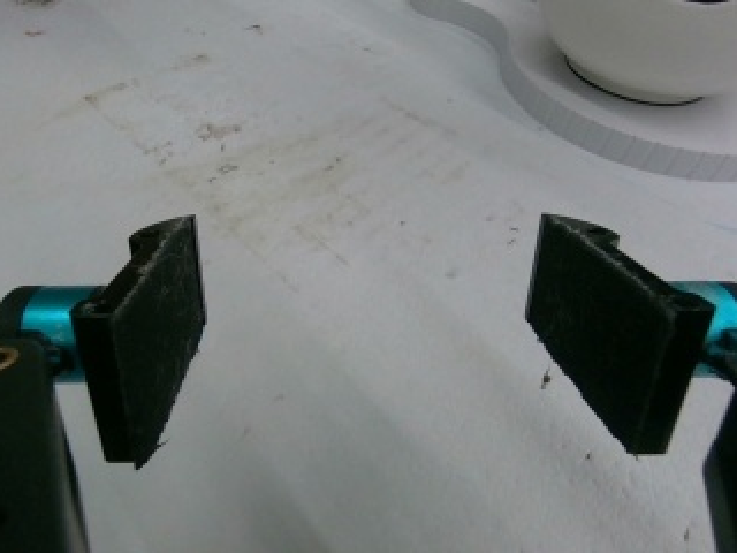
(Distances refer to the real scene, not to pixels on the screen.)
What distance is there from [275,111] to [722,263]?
0.690 ft

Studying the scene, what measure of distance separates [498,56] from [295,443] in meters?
0.269

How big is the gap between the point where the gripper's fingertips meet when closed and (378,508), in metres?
0.062

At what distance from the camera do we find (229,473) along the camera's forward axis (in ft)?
0.453

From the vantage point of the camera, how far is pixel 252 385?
15.6cm

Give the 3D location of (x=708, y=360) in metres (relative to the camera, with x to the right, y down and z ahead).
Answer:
(0.053, 0.013, 0.083)

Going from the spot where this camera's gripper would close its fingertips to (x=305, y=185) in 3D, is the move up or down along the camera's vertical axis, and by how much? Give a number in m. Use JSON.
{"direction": "up", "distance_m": 0.047}

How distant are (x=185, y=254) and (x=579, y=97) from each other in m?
0.235

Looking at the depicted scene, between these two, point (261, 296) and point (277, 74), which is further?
point (277, 74)

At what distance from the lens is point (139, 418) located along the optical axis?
7.6 centimetres

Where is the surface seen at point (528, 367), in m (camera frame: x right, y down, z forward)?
(0.053, 0.030, 0.171)

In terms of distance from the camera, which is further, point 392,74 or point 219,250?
point 392,74

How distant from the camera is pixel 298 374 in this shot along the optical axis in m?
0.160

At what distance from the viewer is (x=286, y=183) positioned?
0.722 feet

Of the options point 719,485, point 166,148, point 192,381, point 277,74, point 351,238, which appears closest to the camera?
point 719,485

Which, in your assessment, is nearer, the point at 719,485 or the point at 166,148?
the point at 719,485

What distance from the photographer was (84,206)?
0.656 feet

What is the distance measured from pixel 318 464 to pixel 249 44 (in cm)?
25.9

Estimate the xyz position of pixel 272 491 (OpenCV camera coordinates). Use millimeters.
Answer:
(-27, 60, 136)

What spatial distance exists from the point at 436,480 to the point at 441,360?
1.56 inches

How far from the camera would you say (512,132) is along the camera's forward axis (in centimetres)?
26.2

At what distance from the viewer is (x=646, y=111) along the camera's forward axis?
0.260 metres

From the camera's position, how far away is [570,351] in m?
0.100

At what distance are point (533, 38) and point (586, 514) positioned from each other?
26.5 centimetres

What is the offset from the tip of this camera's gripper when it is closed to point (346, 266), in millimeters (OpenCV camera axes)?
(-8, -10, 80)

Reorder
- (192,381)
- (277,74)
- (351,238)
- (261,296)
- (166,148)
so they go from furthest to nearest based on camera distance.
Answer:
(277,74) → (166,148) → (351,238) → (261,296) → (192,381)

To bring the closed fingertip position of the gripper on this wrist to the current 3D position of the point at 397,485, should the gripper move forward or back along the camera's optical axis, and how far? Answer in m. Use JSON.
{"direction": "forward", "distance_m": 0.029}
